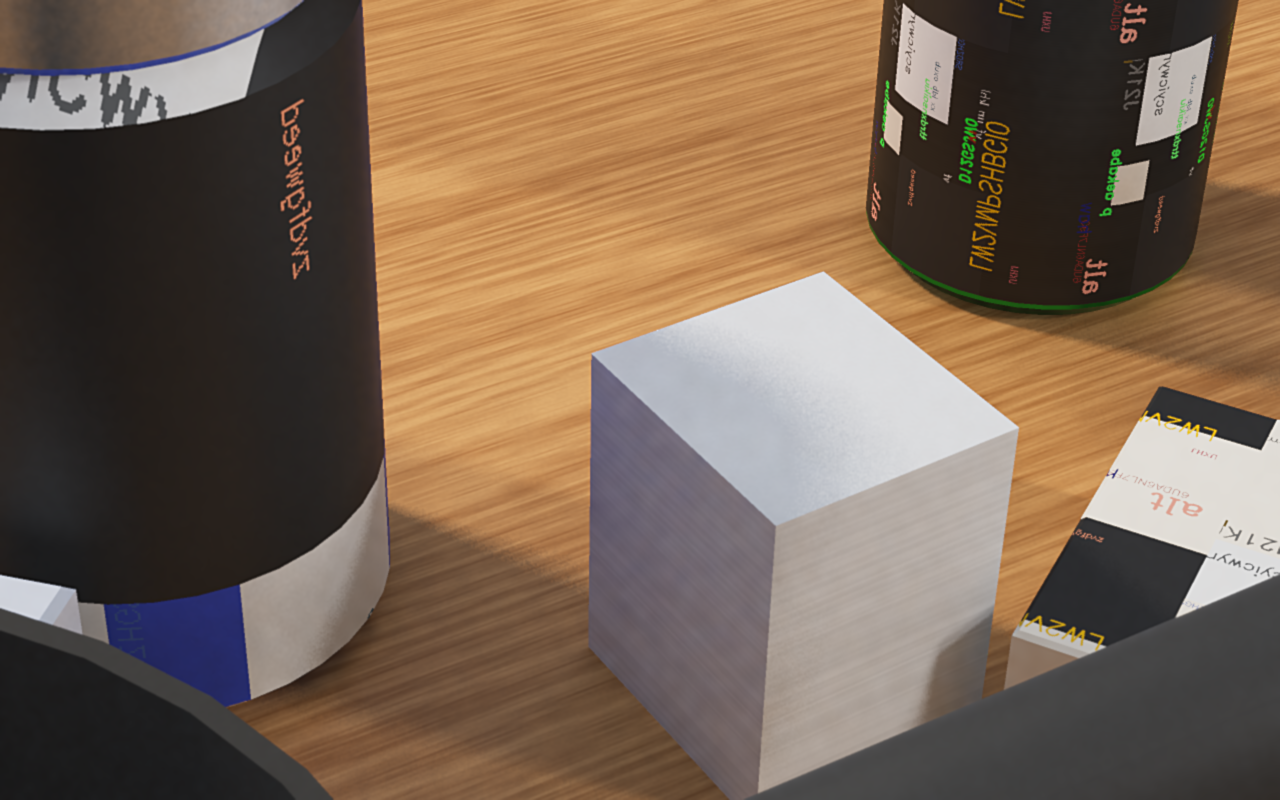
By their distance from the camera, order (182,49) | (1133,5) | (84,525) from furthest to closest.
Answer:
(1133,5)
(84,525)
(182,49)

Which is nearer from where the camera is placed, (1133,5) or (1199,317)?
(1133,5)

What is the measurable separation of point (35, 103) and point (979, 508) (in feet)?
0.471

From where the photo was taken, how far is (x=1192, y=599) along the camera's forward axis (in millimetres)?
372

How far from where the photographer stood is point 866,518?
1.139ft

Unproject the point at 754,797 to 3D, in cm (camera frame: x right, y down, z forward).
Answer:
(1.1, 3.8, 23.9)

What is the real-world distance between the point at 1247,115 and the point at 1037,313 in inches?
3.85

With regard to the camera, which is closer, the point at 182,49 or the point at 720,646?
the point at 182,49

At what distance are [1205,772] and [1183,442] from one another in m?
0.173

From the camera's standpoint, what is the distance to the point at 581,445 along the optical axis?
0.446 meters

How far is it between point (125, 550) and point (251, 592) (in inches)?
0.84

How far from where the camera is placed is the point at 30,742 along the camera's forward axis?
0.270 metres

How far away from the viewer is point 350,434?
0.374 metres

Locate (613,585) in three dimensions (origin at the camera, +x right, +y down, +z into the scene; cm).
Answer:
(-0.4, 2.9, 38.7)

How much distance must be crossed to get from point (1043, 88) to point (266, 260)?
168 mm

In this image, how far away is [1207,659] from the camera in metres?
0.240

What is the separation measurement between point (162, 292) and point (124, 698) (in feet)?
0.295

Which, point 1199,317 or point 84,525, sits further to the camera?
point 1199,317

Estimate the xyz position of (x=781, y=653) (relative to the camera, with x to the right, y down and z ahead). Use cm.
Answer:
(2.0, 3.6, 35.2)

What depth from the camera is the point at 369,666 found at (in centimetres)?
39.8

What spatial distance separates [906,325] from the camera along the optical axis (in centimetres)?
47.8

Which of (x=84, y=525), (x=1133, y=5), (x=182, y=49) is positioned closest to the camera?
(x=182, y=49)

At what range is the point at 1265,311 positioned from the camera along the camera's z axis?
485mm
